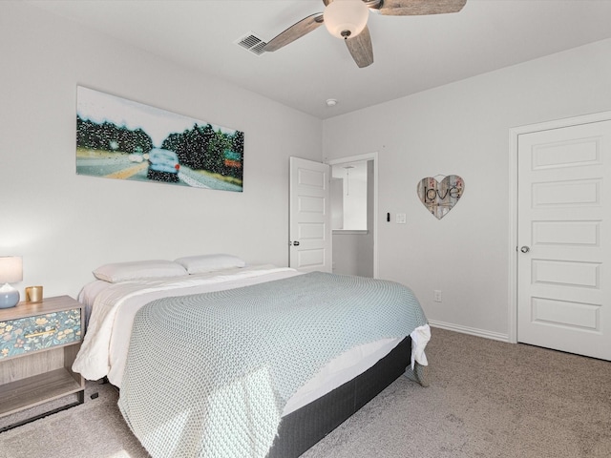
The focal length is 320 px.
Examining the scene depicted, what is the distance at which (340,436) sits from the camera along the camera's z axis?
1723 millimetres

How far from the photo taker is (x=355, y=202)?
794 centimetres

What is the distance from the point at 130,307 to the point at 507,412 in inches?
91.0

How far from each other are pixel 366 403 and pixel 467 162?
270 cm

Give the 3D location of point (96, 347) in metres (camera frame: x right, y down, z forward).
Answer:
(-1.20, 0.68, 1.85)

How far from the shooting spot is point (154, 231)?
115 inches

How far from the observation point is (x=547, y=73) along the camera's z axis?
298 cm

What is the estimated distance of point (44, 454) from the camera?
158cm

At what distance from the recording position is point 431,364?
2.64 meters

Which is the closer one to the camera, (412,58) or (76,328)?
(76,328)

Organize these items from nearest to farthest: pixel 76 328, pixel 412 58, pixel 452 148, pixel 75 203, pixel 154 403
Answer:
pixel 154 403 < pixel 76 328 < pixel 75 203 < pixel 412 58 < pixel 452 148

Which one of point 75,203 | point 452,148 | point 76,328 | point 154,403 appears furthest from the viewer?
point 452,148

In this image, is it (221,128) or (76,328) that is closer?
(76,328)

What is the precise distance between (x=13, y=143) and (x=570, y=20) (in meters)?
4.14

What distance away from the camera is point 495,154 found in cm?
327

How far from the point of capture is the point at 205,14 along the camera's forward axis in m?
2.38

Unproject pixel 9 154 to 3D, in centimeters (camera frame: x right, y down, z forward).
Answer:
(-201, -51, 218)

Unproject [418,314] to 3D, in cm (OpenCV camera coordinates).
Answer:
(77, 59, 221)

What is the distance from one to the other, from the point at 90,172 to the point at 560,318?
423 cm

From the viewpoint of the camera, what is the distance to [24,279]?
2.24m

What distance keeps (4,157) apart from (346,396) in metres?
2.66

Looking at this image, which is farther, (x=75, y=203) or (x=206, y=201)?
(x=206, y=201)

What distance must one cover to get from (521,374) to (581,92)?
2462 millimetres
